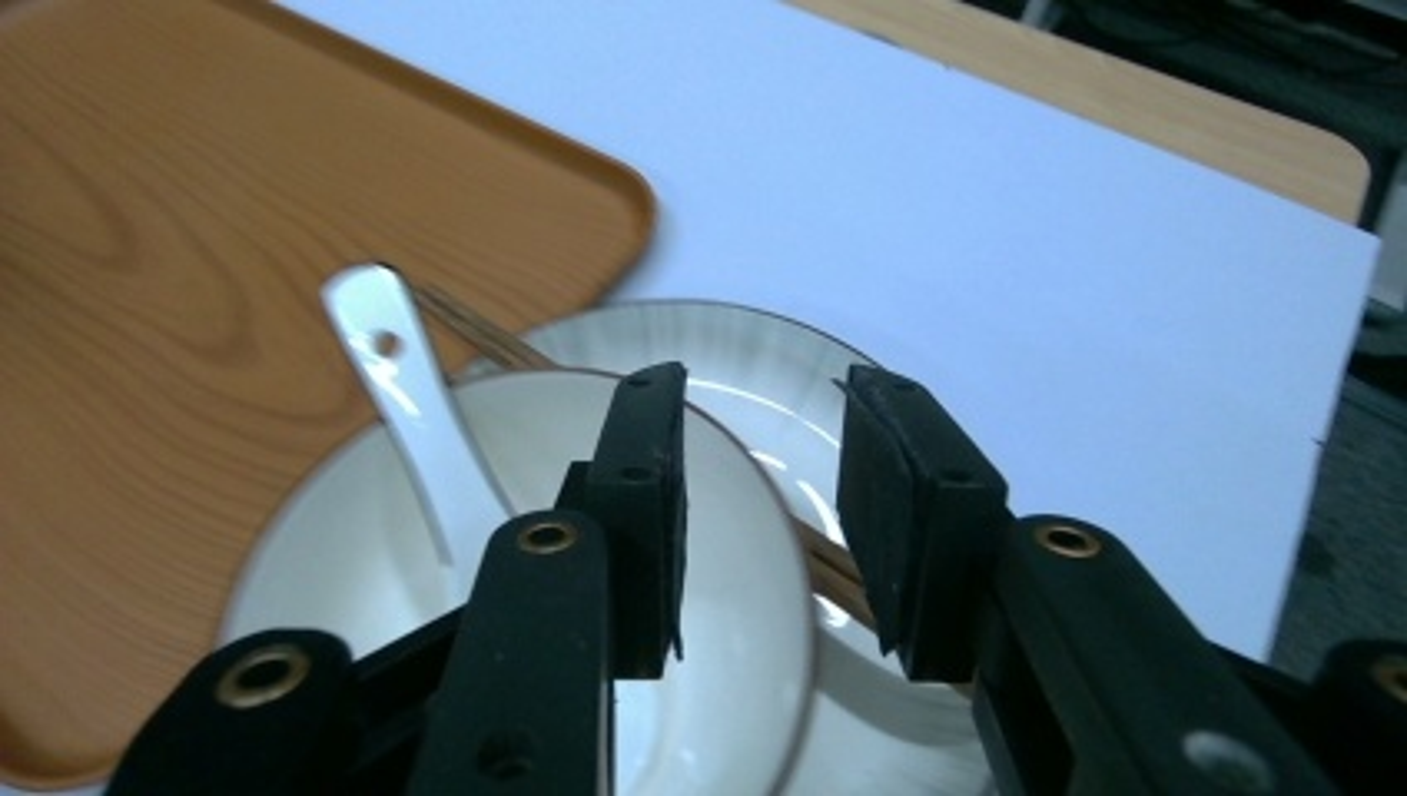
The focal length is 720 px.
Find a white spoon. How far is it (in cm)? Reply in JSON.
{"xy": [370, 303], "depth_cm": 15.9}
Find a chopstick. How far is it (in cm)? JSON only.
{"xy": [834, 572], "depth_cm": 20.5}
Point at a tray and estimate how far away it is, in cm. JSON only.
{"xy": [237, 157], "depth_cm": 31.1}
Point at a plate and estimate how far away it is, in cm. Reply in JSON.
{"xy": [340, 575], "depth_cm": 15.4}
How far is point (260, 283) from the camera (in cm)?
27.4
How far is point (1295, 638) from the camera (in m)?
0.805
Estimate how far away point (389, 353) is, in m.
0.157
